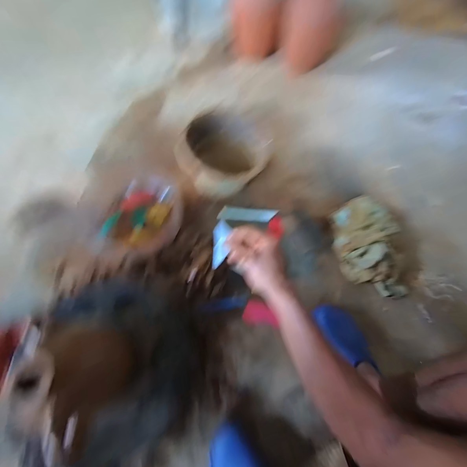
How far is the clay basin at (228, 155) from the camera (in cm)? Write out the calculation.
Opposite edges: (198, 193), (261, 130)
Real size ~ 27.6 cm
Size in pixels = sqrt((261 - 198)**2 + (193 - 130)**2) = 89 px
Focal length ~ 230 px
Distance from the camera = focal length * real size / size in pixels = 230 * 27.6 / 89 = 71.3 cm
